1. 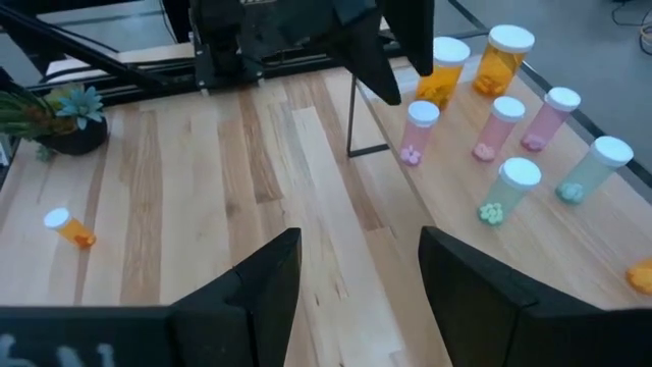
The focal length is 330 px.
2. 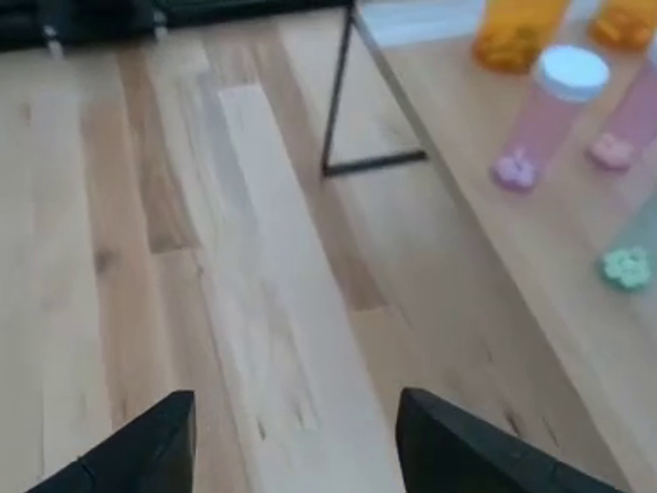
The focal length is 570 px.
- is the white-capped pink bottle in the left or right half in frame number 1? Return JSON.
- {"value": "right"}
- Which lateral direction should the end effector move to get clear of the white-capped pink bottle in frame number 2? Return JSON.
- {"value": "left"}
